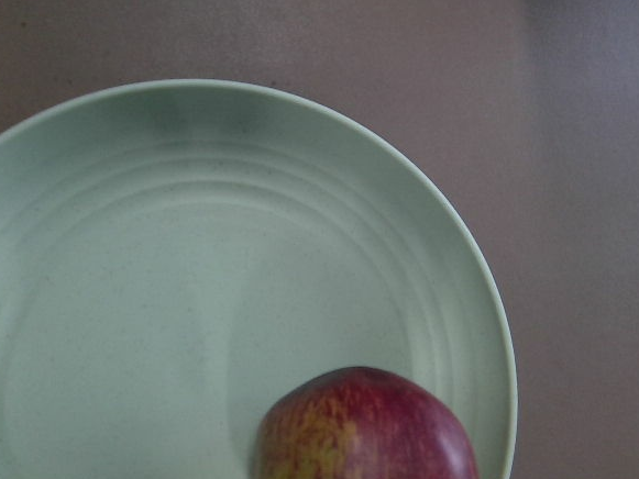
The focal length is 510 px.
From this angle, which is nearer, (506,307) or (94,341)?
(94,341)

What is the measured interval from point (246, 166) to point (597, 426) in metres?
0.192

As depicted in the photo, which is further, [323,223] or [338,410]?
[323,223]

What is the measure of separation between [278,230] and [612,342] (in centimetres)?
16.1

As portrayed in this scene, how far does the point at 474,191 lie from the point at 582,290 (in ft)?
0.223

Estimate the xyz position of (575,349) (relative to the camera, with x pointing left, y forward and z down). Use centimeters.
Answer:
(-11.5, 22.8, 5.0)

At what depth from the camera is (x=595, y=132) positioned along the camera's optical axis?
9.47 inches

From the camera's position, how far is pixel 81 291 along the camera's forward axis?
0.615 ft

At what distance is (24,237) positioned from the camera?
18.0 cm

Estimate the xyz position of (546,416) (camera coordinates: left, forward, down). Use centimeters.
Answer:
(-10.0, 22.3, 7.8)

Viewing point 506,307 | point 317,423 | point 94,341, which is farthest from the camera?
point 506,307

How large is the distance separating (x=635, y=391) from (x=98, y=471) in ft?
0.757

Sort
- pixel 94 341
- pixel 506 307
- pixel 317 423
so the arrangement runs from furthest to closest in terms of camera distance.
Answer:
pixel 506 307, pixel 94 341, pixel 317 423

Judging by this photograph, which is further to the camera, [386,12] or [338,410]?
[386,12]

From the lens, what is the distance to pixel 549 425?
223 mm

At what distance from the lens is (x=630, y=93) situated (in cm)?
24.6

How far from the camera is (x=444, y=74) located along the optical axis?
0.229m

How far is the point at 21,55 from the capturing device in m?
0.199

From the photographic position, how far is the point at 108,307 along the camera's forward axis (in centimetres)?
18.9

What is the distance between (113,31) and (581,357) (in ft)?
0.802

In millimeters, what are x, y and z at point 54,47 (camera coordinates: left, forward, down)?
(105, 201, -76)

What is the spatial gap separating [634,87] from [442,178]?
4.40 inches

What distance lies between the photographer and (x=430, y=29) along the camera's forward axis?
0.230 metres
